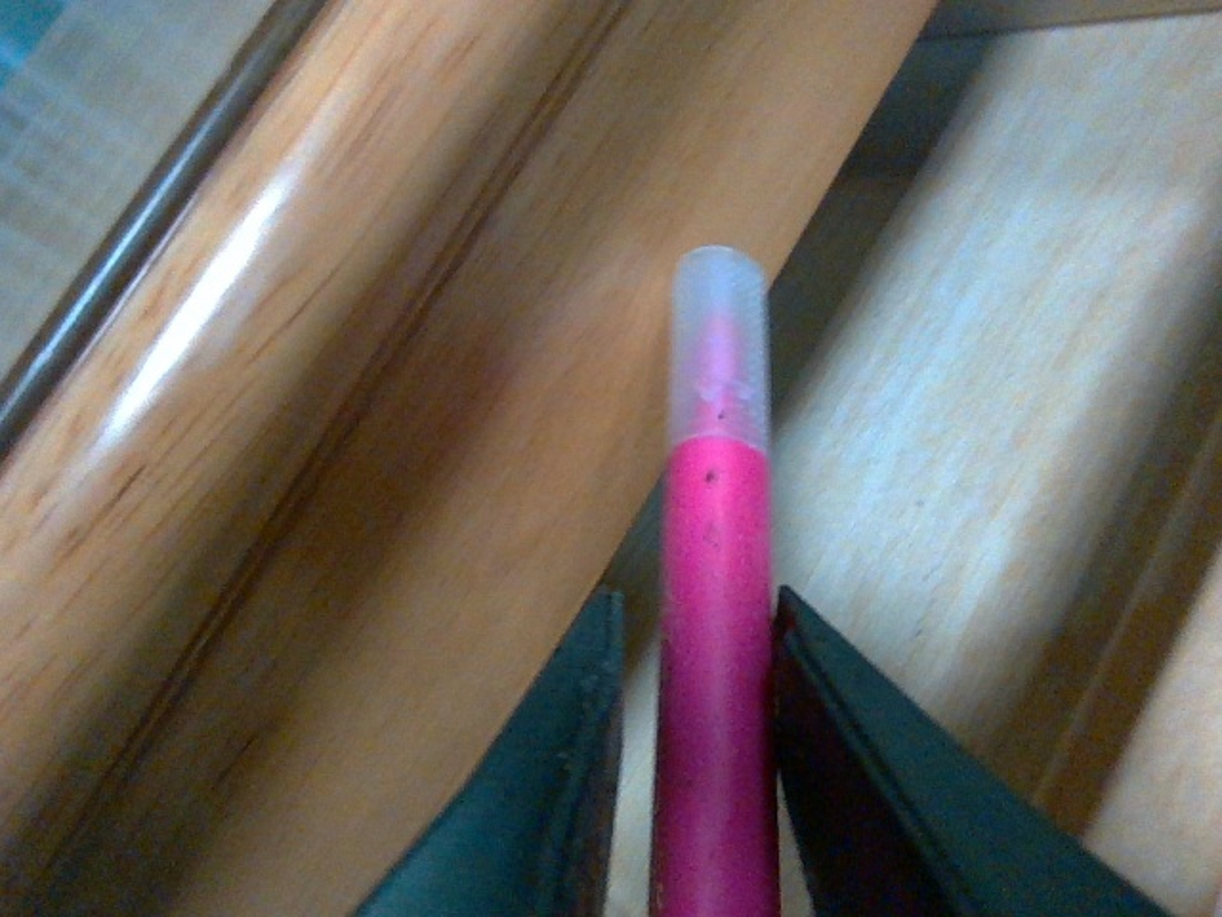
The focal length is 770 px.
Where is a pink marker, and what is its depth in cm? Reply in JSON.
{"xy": [715, 791], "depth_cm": 8.1}
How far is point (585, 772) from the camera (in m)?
0.068
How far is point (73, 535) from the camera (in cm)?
6.6
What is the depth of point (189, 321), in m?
0.069
